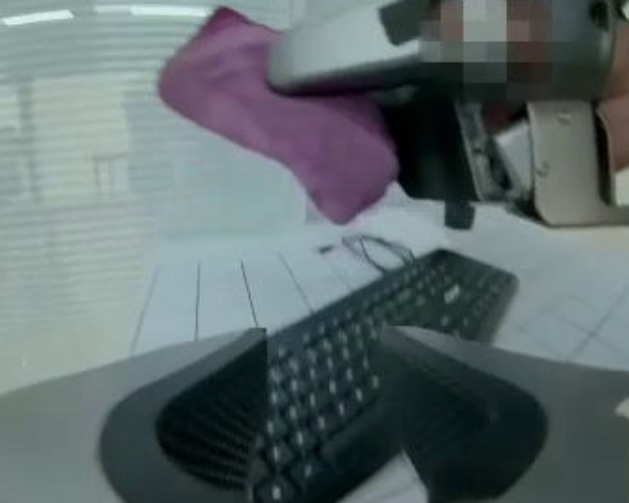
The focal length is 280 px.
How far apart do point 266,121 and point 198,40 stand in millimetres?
77

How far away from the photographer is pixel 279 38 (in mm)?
112

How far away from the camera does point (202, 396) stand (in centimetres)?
5.1

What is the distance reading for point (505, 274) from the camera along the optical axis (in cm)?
36.7

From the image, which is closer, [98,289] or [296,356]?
[296,356]

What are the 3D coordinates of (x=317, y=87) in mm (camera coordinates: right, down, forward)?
(1, -74, 115)

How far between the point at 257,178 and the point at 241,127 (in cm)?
48.0

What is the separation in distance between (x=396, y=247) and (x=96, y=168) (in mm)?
596

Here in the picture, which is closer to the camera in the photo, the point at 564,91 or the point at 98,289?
the point at 564,91

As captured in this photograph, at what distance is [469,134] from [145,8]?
2.037ft

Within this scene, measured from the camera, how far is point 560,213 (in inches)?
4.00

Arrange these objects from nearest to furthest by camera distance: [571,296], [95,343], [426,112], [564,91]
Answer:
[564,91] → [426,112] → [571,296] → [95,343]

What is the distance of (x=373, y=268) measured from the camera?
44.9cm

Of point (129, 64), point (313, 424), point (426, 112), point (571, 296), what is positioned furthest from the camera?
point (129, 64)

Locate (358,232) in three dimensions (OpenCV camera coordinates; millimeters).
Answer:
(91, -37, 581)

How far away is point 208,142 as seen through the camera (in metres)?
0.53

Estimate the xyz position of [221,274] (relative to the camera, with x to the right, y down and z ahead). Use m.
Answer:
(-0.146, 0.038, 0.444)

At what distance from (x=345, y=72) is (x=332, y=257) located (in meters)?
0.39

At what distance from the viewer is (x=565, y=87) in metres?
0.08

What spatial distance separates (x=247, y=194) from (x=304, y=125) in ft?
1.65

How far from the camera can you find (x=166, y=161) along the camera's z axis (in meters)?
0.51

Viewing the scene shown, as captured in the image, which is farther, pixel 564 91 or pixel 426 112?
pixel 426 112

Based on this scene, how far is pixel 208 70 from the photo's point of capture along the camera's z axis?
131mm
